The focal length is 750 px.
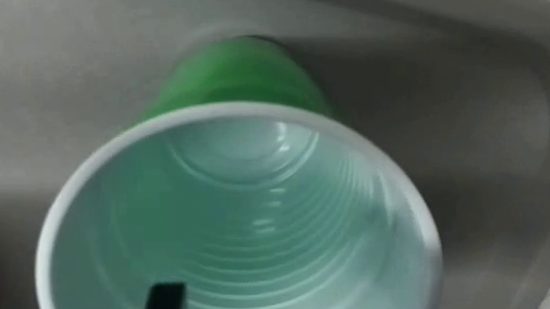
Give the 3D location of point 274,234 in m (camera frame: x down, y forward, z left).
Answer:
(0.027, 0.250, 0.000)

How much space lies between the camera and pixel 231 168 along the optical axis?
27.9 centimetres

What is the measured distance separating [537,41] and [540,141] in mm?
44

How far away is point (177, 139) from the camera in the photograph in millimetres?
278

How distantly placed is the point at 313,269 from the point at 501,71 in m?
0.106

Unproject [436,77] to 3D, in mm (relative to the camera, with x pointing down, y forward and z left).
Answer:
(-27, 276, -58)

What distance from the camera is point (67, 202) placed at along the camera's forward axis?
160mm

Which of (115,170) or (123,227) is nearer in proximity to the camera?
(115,170)

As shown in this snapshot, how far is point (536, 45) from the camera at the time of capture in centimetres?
26.2

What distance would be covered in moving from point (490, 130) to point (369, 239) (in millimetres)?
100

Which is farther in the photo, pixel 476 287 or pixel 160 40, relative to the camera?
pixel 476 287

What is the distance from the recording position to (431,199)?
0.972ft

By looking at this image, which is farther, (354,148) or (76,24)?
(76,24)

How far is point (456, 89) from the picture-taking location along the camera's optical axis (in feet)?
0.913

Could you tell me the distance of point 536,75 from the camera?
276mm

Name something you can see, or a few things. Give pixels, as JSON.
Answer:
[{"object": "green cup", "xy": [242, 81]}]

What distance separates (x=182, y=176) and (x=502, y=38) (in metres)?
0.120

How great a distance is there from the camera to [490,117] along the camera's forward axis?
283 millimetres
